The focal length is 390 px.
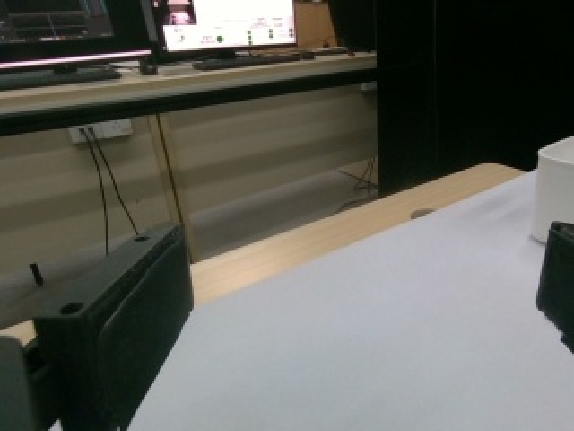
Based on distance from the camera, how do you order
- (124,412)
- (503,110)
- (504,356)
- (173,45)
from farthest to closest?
(173,45) → (503,110) → (504,356) → (124,412)

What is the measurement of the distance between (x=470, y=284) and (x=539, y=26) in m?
1.015

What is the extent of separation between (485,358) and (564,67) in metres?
1.038

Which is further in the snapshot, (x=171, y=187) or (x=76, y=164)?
(x=171, y=187)

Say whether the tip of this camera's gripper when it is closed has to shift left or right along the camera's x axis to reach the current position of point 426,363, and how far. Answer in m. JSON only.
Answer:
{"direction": "right", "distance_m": 0.076}

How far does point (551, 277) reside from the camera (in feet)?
0.273

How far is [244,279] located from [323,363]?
0.157 meters

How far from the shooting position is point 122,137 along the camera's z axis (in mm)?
1305

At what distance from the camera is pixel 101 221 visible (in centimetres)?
135.6

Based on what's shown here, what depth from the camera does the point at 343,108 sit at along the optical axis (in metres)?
1.730

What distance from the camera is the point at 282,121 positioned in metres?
1.594

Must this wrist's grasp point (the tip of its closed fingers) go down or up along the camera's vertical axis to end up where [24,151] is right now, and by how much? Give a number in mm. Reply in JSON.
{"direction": "up", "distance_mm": 189}

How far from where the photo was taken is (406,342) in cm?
28.3

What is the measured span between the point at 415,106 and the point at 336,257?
115.0 cm

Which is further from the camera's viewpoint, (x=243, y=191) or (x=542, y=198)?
(x=243, y=191)

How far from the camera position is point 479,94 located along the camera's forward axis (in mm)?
1219

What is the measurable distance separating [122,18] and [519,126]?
1430 mm

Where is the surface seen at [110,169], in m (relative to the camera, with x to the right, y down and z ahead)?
(-0.567, -0.148, 1.319)

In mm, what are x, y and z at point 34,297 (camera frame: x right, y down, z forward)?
(-979, 319, 1615)

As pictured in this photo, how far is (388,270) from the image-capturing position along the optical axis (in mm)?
365

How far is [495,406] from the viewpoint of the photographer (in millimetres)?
228

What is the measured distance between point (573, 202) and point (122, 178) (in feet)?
4.280

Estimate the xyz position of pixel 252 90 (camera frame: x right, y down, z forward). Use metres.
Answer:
(-0.093, -0.340, 1.074)

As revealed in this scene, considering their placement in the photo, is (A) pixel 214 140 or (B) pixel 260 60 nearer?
(A) pixel 214 140

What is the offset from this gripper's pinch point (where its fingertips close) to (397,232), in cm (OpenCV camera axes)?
(10.3, 1.1, 31.6)

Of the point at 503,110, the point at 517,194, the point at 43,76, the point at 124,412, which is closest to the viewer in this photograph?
the point at 124,412

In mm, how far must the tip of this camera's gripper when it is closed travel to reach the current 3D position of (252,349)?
208
